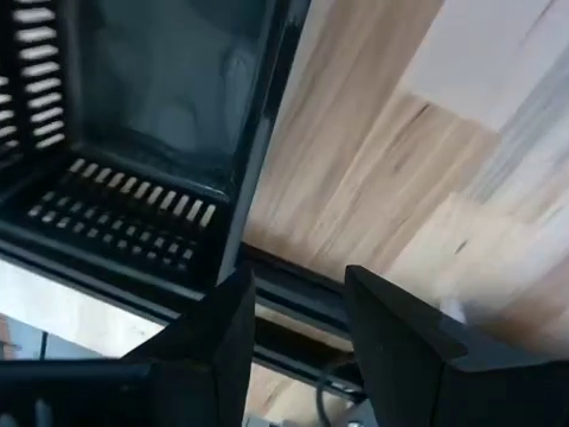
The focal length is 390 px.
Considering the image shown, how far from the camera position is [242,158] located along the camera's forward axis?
0.18 m

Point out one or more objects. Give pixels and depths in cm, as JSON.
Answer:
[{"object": "black basket", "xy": [117, 131], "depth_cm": 18.2}]

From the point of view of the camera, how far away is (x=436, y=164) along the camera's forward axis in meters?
0.17

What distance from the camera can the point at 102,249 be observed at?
0.16 metres

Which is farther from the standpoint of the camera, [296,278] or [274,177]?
[296,278]

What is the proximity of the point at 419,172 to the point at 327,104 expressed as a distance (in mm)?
50

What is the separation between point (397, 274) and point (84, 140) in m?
0.17

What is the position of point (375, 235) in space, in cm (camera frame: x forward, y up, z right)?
(19.4, -1.1, 4.5)

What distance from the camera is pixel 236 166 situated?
18.1cm

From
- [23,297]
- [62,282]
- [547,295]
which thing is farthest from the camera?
[23,297]

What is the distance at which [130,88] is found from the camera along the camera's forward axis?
0.17 meters

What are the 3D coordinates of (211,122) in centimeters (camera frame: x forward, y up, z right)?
(17.1, 4.1, -3.3)

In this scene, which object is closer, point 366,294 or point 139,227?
point 366,294

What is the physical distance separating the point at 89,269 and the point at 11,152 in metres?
0.09

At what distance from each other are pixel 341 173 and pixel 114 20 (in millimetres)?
115

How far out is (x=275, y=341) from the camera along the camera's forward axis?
24.1 cm

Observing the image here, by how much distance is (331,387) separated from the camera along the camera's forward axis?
246mm

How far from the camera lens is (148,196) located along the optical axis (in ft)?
0.62
